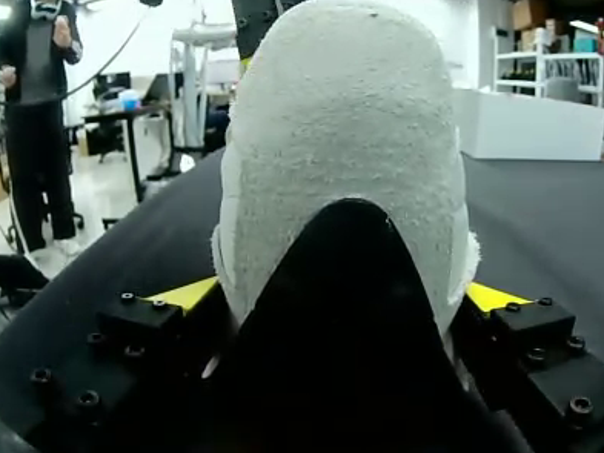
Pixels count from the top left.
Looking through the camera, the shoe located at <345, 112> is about 6.5 centimetres away.
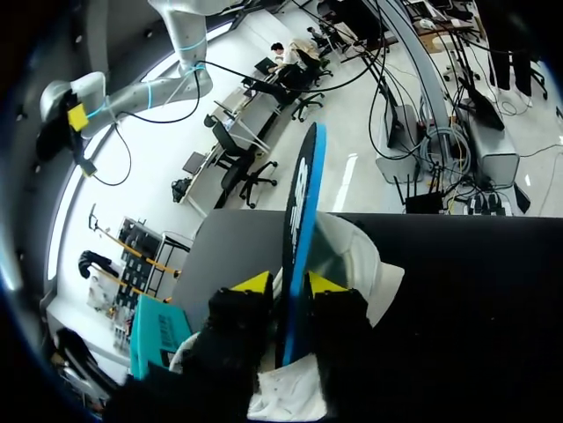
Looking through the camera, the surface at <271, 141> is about 305.5 centimetres away.
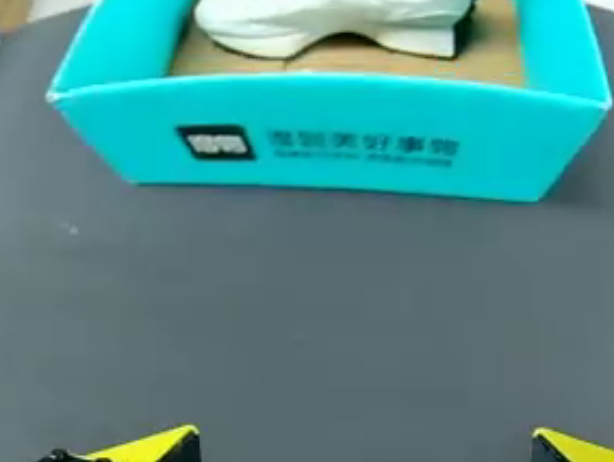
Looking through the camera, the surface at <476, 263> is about 37.7 centimetres away.
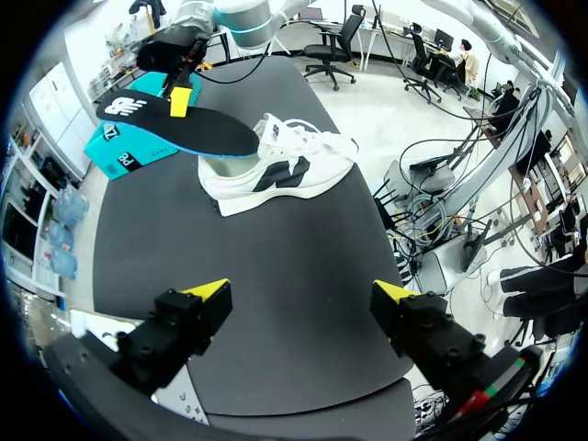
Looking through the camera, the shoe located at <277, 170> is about 29.0 centimetres away.
